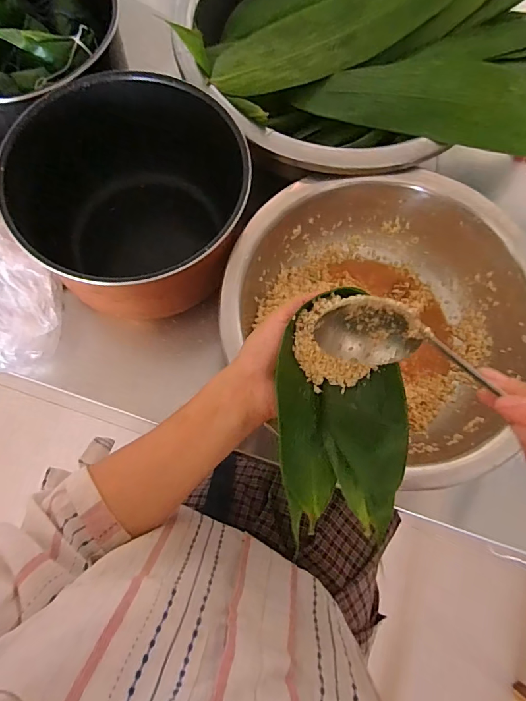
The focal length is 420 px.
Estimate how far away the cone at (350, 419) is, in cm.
31.0
